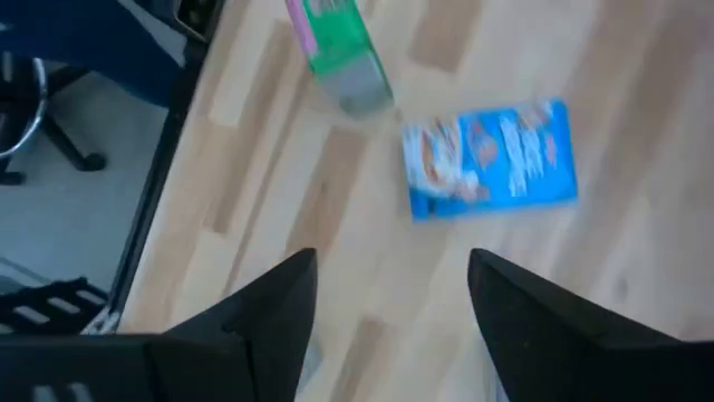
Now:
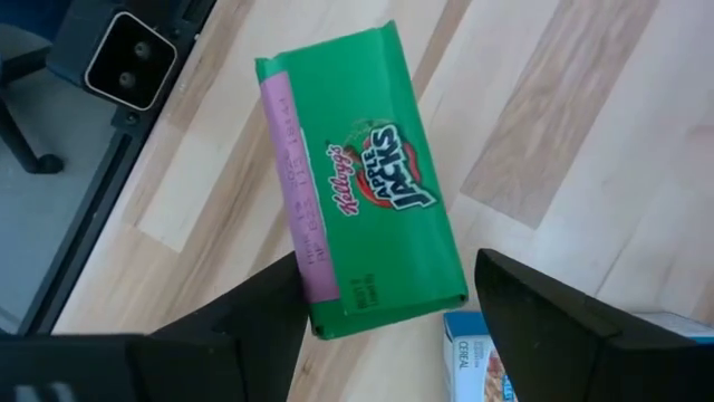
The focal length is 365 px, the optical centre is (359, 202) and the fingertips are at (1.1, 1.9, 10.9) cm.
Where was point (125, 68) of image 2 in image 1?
[191, 8]
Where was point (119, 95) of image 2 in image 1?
[191, 25]
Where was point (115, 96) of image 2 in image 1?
[189, 26]
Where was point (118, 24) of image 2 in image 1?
out of view
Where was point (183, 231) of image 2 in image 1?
[238, 108]
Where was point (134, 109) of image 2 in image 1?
[197, 38]
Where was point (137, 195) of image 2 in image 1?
[205, 94]
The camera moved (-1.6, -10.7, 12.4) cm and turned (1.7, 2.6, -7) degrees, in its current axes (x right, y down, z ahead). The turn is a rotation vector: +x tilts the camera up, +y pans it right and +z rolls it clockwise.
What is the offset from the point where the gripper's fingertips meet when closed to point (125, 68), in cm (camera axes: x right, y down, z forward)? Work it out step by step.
Match in image 1: (191, 8)
Lens distortion: small
Corrected for the turn = (191, 8) rotated by (-1.7, -2.6, 7) degrees = (198, -2)
Shift in x = 198 − 125 = 73 px
Pixels from centre = 198 − 359 = -161 px
Depth = (focal length × move right − pixels from centre × move ahead) / shift = (365 × (-1.6) − (-161) × 12.4) / 73 = (-584 − (-1996.4)) / 73 = 1412.4 / 73 = 19.3 cm
Right of the camera ≈ -12.6 cm
Down from the camera ≈ -7.1 cm
Offset = (right, down, depth) − fingertips = (-12.6, -7.1, 19.3) − (1.1, 1.9, 10.9) = (-13.7, -9.0, 8.4) cm
Between the fingers? no
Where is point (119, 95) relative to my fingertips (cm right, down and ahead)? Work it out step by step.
Match in image 1: (191, 25)
Lens distortion: small
Corrected for the turn = (191, 25) rotated by (-1.7, -2.6, 7) degrees = (196, 15)
Shift in y = 15 − 95 = -80 px
Pixels from centre = 15 − 202 = -187 px
Depth = (focal length × move down − pixels from centre × move ahead) / shift = (365 × (-10.7) − (-187) × 12.4) / (-80) = (-3905.5 − (-2318.8)) / (-80) = -1586.7 / (-80) = 19.8 cm
Right of the camera = (x − centre x) × depth / focal length = (119 − 359) × 19.8 / 365 = -13.0 cm
Down from the camera = (y − centre y) × depth / focal length = (95 − 202) × 19.8 / 365 = -5.8 cm
Offset = (right, down, depth) − fingertips = (-13.0, -5.8, 19.8) − (1.1, 1.9, 10.9) = (-14.1, -7.7, 8.9) cm
Between the fingers? no
